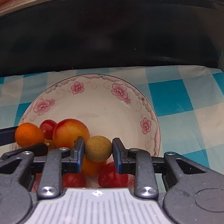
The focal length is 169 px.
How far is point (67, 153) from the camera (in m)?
0.098
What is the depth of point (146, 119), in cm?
18.6
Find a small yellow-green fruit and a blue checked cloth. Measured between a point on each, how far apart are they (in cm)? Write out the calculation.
Small yellow-green fruit: pixel (98, 148), depth ≈ 12.3 cm
Blue checked cloth: pixel (186, 103), depth ≈ 21.1 cm
Gap in the image plane ≈ 12.7 cm
Depth gap = 21.1 − 12.3 = 8.8 cm
Straight-line distance = √(gap in the image plane² + depth gap²) = √(12.7² + 8.8²) = 15.5 cm
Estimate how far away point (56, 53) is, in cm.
25.6
